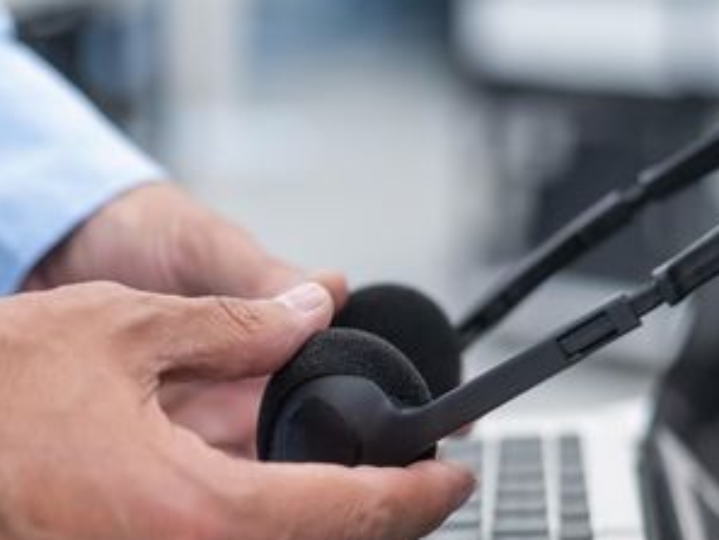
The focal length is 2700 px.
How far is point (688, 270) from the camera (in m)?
0.665
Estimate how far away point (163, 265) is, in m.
0.868
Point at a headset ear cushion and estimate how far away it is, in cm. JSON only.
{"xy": [340, 364], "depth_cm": 68.4}
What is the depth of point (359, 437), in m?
0.672
